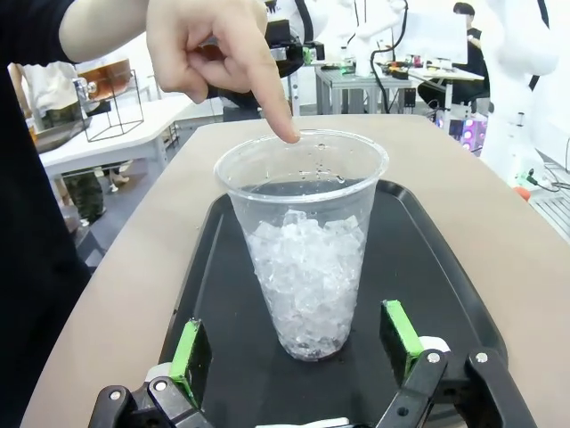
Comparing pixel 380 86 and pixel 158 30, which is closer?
pixel 158 30

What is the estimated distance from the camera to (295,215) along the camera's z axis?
14.2 centimetres

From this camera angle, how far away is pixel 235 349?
24.4cm

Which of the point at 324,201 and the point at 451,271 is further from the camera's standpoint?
the point at 451,271

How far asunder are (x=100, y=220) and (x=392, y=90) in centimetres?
235.4

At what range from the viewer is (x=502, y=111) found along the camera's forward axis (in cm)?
58.2

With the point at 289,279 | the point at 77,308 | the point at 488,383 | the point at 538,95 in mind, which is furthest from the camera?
the point at 538,95

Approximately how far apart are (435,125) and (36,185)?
0.803 m

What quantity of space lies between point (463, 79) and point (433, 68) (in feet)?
1.138

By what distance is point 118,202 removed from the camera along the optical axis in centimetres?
231.9

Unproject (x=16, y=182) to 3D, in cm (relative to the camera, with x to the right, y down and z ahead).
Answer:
(-32.9, -5.9, 27.7)

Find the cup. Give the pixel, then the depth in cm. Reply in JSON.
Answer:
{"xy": [303, 259], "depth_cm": 16.0}

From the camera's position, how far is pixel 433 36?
189.1 cm

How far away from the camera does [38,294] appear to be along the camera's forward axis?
29.9 cm

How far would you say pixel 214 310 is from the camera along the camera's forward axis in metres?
0.278

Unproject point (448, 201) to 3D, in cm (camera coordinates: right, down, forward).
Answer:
(21.6, -4.3, 41.1)

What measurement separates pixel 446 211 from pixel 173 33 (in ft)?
1.216

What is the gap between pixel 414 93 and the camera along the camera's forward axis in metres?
2.053
